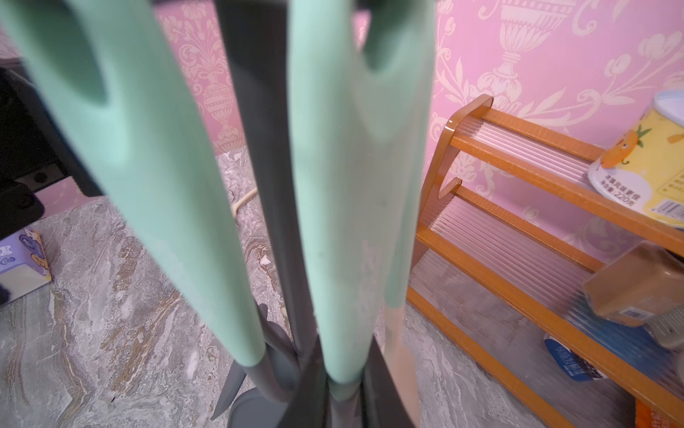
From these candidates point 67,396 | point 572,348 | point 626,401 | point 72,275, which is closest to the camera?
point 572,348

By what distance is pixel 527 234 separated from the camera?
1.141 ft

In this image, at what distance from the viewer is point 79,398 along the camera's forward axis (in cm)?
31.3

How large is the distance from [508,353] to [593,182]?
297 mm

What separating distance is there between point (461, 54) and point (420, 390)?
0.481 meters

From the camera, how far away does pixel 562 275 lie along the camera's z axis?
306mm

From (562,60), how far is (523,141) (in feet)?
0.489

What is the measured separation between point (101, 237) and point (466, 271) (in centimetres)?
66.2

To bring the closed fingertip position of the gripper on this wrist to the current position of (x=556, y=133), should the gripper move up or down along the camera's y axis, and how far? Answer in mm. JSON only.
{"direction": "up", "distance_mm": 127}

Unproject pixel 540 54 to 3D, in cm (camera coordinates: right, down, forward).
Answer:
(26.2, -19.1, 31.6)

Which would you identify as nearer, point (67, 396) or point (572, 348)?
point (572, 348)

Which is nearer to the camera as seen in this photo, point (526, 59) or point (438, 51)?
point (526, 59)

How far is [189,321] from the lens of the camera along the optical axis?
1.266 ft

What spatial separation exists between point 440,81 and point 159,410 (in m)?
0.623

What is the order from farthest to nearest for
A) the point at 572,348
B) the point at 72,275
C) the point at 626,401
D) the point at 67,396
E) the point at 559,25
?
the point at 72,275
the point at 626,401
the point at 67,396
the point at 559,25
the point at 572,348

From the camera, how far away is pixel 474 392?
34.6cm

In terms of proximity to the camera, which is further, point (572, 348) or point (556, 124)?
point (556, 124)

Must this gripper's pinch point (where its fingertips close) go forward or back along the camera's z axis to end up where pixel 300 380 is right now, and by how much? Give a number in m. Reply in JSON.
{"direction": "back", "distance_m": 0.025}

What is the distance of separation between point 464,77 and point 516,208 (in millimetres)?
228

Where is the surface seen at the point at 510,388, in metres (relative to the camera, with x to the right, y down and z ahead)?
(0.235, 0.232, 0.334)

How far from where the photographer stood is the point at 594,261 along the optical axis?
31.7 cm

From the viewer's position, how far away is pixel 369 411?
0.206 feet

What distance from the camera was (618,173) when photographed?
0.186 m

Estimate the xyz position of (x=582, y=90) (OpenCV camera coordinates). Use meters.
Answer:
(0.303, -0.140, 0.302)

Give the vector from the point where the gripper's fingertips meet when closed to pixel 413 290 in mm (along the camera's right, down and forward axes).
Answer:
(124, 81, 328)

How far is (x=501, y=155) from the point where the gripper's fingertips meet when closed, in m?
0.214

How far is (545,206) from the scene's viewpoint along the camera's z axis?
38.7cm
